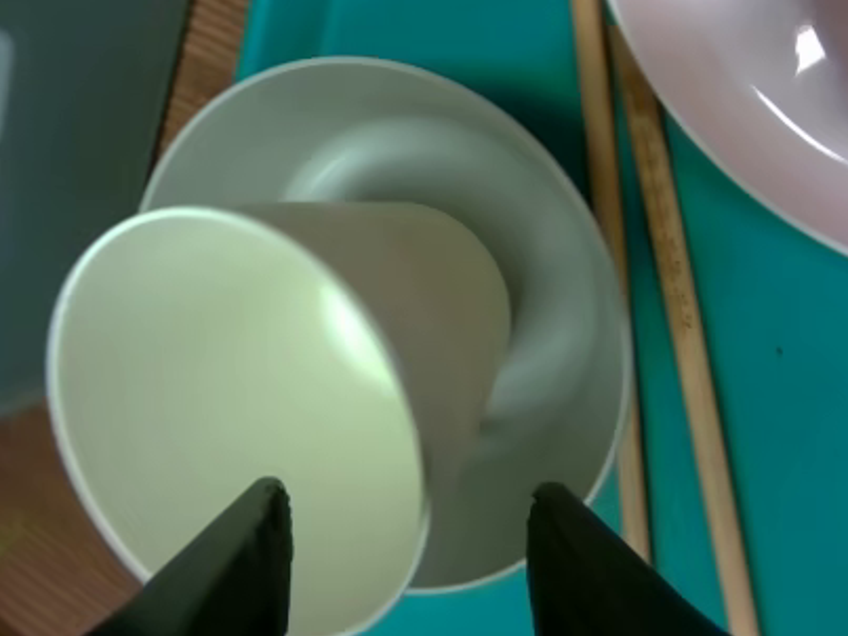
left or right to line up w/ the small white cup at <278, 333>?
left

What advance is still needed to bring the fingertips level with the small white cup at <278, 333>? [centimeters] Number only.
6.1

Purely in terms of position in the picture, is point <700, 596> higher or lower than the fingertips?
lower

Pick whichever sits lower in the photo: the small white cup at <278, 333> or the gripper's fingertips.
the gripper's fingertips

